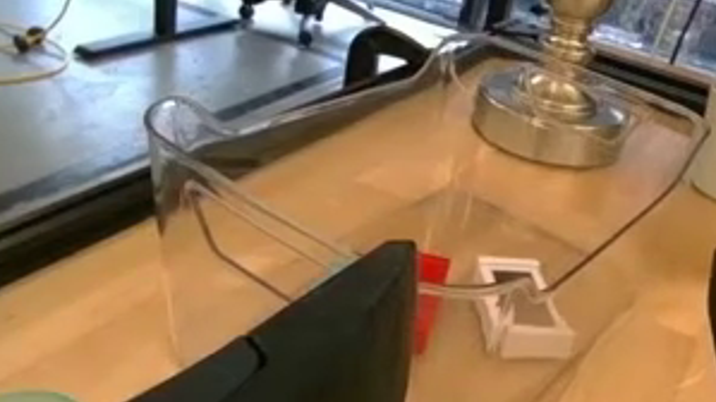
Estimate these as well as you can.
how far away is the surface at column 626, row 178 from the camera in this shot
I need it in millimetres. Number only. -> 575
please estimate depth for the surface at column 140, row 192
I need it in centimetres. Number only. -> 45.3
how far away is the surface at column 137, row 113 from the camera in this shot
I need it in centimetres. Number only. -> 255.6
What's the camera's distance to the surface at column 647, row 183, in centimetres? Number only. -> 57.6
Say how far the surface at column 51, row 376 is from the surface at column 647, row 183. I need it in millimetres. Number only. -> 425
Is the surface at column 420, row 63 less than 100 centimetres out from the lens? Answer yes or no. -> yes
